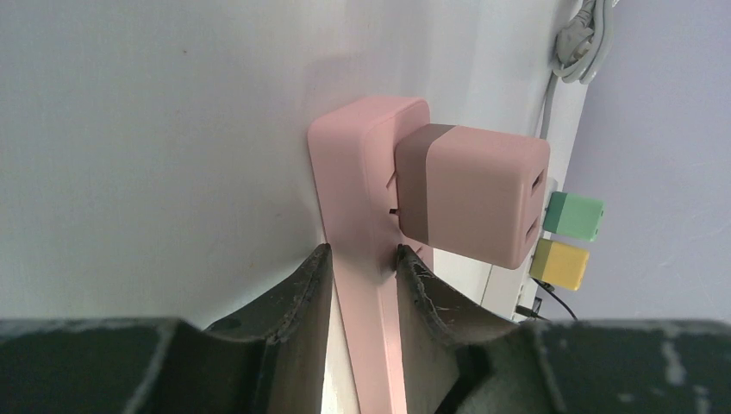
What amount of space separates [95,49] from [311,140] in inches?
2.47

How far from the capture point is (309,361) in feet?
0.28

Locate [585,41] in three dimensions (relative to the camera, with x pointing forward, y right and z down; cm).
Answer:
(33.4, 19.9, -15.2)

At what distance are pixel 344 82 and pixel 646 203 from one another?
0.63 metres

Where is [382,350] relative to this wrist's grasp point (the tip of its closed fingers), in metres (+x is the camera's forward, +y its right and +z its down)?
(0.010, 0.008, 0.044)

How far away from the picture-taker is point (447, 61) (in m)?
0.20

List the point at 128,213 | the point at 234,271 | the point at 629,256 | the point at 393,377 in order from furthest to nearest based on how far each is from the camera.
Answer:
1. the point at 629,256
2. the point at 393,377
3. the point at 234,271
4. the point at 128,213

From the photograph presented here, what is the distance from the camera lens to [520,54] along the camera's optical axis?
284 mm

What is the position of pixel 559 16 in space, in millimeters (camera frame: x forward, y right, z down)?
(342, 179, -179)

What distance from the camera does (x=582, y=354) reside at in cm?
3.2

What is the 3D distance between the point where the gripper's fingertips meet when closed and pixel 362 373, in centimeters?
6.9

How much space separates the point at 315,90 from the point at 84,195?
0.07m

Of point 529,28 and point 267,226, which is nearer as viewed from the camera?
point 267,226

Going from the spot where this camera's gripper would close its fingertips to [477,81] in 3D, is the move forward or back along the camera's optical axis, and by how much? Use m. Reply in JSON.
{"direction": "forward", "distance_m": 0.086}

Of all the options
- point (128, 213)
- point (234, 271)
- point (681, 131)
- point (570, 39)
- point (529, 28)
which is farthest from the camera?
point (681, 131)

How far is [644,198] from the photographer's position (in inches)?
22.93

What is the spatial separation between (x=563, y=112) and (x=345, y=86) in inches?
15.99

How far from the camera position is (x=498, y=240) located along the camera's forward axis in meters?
0.12

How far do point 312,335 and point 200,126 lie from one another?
62mm

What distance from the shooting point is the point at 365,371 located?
0.18m

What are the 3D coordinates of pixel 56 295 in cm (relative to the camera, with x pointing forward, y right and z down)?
(8.2, -7.0, 1.9)

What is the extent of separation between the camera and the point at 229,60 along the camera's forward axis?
0.331 feet

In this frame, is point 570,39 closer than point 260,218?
No

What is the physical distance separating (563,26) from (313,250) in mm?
359

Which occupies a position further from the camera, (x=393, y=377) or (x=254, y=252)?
(x=393, y=377)

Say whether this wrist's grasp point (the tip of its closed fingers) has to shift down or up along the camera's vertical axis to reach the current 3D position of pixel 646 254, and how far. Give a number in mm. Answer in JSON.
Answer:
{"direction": "down", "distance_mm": 56}

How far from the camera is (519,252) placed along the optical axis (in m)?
0.12
